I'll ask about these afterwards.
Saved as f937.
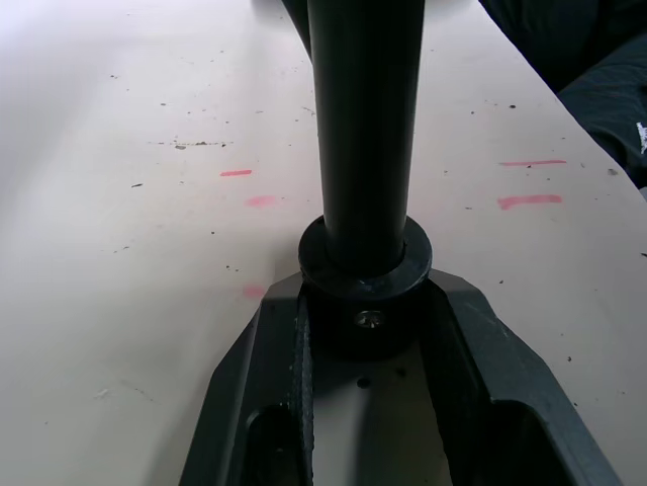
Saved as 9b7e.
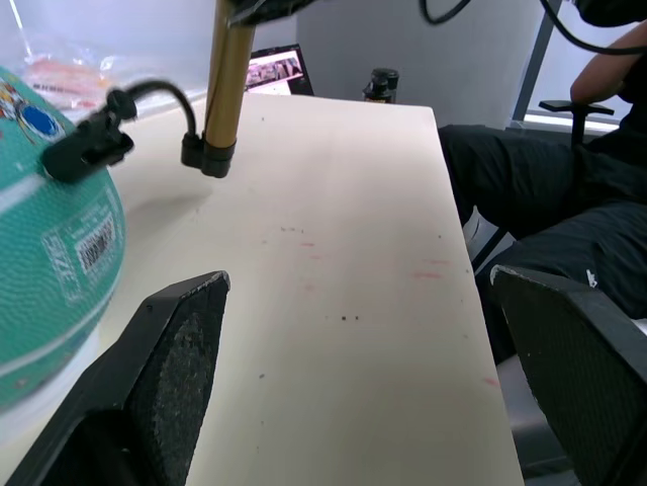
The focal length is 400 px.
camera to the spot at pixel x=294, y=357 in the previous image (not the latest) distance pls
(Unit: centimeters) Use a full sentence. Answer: By my estimate, the spot at pixel x=294, y=357 in the previous image (not the latest) is 6 cm from the camera.
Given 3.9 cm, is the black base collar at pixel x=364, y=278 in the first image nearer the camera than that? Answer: no
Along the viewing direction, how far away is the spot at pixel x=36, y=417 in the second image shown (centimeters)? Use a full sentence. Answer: The distance between the lens and the spot at pixel x=36, y=417 in the second image shown is 19 cm.
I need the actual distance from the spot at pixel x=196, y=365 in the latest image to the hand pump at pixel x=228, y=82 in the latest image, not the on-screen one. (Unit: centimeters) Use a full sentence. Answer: The distance of the spot at pixel x=196, y=365 in the latest image from the hand pump at pixel x=228, y=82 in the latest image is about 27 cm.
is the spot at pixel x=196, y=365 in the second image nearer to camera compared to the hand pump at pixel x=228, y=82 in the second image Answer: yes
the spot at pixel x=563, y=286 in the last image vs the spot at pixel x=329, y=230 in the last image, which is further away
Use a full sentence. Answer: From the camera's viewpoint, the farther of the spot at pixel x=563, y=286 in the last image and the spot at pixel x=329, y=230 in the last image is the spot at pixel x=329, y=230 in the last image.
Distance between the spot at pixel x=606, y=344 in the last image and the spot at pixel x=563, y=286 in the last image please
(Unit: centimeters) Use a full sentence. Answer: distance from the spot at pixel x=606, y=344 in the last image to the spot at pixel x=563, y=286 in the last image is roughly 2 cm
